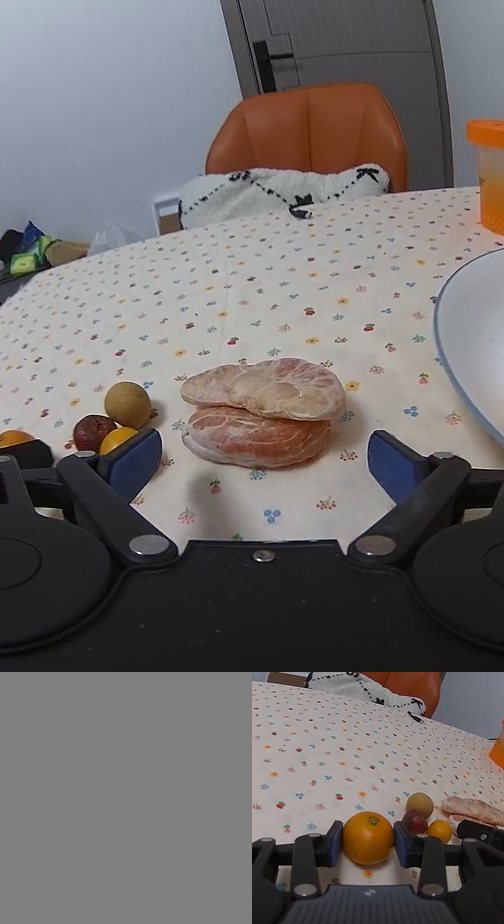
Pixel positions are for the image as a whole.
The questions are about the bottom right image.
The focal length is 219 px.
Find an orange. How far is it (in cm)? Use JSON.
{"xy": [368, 837], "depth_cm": 13.2}
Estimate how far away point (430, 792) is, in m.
0.258
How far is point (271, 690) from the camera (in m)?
0.350
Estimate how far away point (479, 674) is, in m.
1.239
